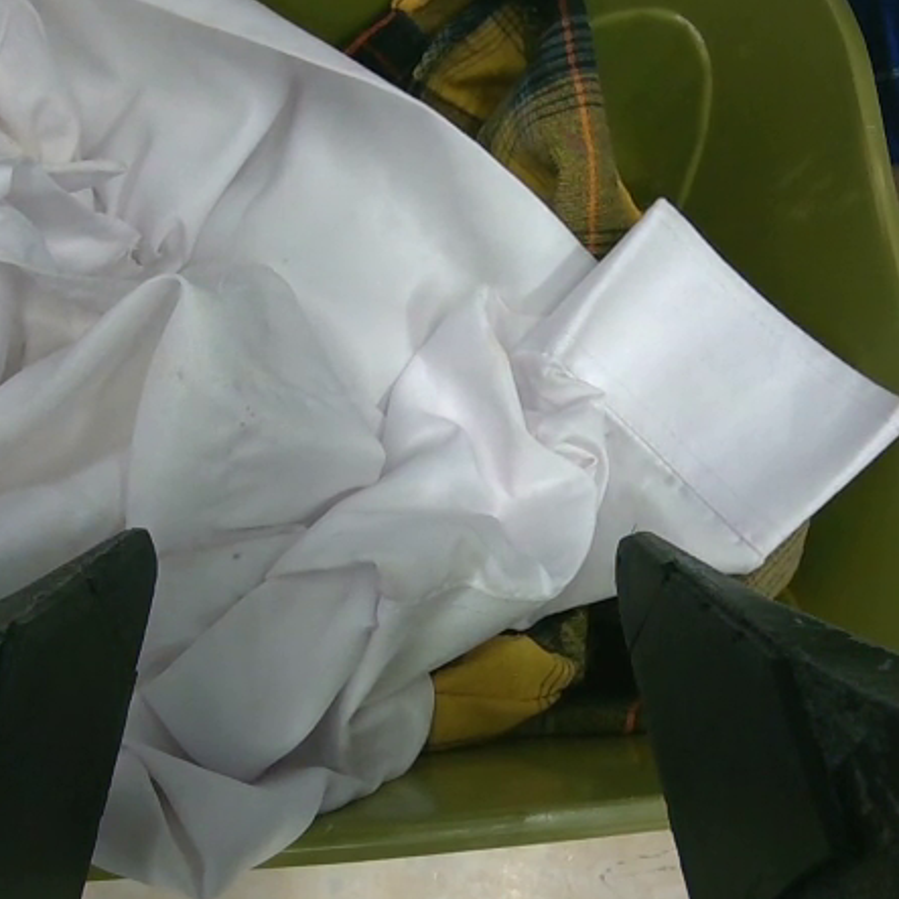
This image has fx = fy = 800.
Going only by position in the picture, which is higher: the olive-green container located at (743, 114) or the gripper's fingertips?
The olive-green container located at (743, 114).
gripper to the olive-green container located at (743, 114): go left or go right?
Right.
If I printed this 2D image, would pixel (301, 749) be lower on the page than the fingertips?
Yes.
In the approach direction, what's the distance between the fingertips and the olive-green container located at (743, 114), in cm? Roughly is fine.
Around 18 centimetres.
